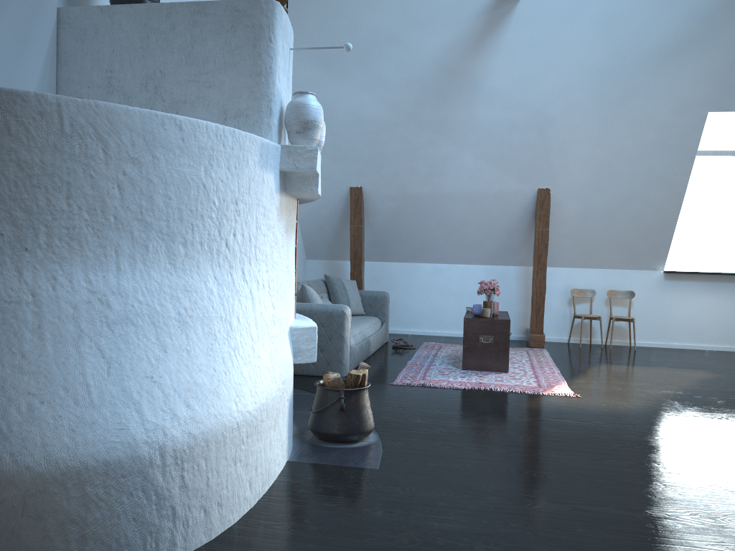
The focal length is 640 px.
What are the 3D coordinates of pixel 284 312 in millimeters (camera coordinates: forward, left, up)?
(3312, 431, -192)

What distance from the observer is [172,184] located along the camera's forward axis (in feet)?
8.29

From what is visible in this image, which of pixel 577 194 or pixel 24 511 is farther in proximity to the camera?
pixel 577 194

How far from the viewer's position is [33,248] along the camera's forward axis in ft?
7.27

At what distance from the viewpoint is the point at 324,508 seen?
2.64 metres

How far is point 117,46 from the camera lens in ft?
10.8

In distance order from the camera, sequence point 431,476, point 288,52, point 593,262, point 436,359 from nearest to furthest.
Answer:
point 431,476 < point 288,52 < point 436,359 < point 593,262

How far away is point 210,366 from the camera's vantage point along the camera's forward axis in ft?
8.07

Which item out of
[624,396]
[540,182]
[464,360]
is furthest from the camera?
[540,182]

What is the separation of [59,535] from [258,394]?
941 millimetres

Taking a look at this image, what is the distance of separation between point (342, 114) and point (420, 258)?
2.24m

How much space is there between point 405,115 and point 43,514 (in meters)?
5.83

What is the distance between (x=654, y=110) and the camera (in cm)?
650

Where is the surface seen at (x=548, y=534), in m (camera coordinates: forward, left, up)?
(2.45, -0.70, -1.00)

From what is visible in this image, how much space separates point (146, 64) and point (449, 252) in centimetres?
547

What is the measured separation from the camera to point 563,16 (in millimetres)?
6023

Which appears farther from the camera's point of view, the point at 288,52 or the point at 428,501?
the point at 288,52

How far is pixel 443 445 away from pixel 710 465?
1391mm

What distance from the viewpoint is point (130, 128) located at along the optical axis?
2.39 m

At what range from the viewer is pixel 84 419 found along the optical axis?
6.59 feet

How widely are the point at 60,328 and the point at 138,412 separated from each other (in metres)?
0.39

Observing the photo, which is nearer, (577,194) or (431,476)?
(431,476)

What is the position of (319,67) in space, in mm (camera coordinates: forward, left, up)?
(6777, 516, 2212)
